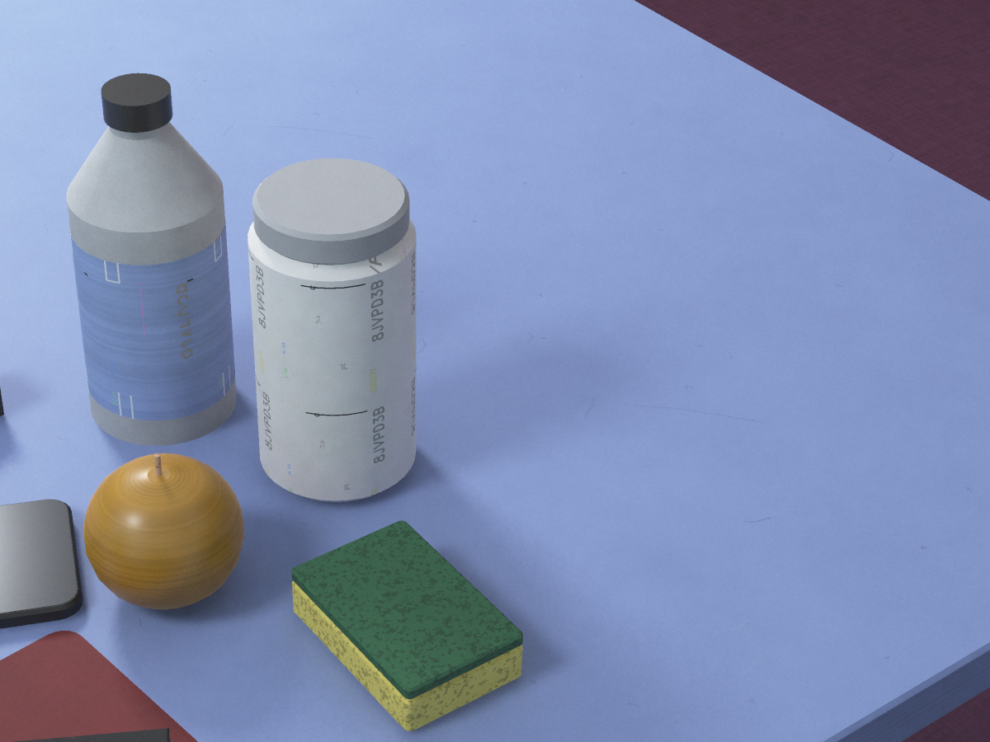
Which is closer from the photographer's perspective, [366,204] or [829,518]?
[366,204]

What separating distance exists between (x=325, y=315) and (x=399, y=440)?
85 mm

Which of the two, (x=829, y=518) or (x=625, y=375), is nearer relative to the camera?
(x=829, y=518)

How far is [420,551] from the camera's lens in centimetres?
86.4

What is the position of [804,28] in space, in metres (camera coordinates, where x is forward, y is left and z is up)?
(2.911, -0.441, 0.488)

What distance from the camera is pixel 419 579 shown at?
33.48 inches

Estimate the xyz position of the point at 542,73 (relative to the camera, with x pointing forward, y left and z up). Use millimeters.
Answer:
(1269, -29, 184)

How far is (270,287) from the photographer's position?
2.834 ft

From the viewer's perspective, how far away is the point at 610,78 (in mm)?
1265

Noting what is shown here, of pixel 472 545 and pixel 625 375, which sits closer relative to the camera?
pixel 472 545

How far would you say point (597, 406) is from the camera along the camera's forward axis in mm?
991

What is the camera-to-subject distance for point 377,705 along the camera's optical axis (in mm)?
826

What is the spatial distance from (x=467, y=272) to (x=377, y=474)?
0.647ft

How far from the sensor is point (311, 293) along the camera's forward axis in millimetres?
855

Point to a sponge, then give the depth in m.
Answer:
(407, 624), 0.828 m

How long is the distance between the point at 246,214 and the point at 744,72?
13.54 inches

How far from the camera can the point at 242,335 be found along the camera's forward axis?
1033mm

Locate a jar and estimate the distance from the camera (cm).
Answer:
(334,328), 86.5 cm

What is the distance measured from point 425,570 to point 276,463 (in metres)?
0.10
